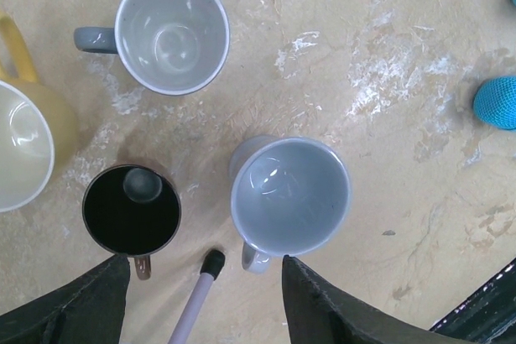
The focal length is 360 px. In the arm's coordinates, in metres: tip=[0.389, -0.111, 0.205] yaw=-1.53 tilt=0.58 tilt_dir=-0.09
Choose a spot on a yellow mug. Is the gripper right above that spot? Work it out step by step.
Yellow mug: at (10, 153)
Where the gripper would land: (196, 176)
Offset right in the picture ≈ -0.157 m
Offset up in the picture ≈ 0.023 m
Picture right, in the arm's axes = (cos(yaw), sin(yaw)) = (cos(-1.53), sin(-1.53)) = (0.041, -0.999)
Picture up, in the arm's axes = (-sin(yaw), cos(yaw)) = (0.999, 0.041)
Move = offset right · picture right + offset up · picture up = -0.157 · (0.041, -0.999) + 0.023 · (0.999, 0.041) = (0.017, 0.158) m
Target = tip + move = (0.389, -0.111) + (0.017, 0.158) = (0.406, 0.047) m
Length of the move = √(0.017² + 0.158²) = 0.159 m
Lined up (within 0.02 m)? 0.159 ≥ 0.02, so no
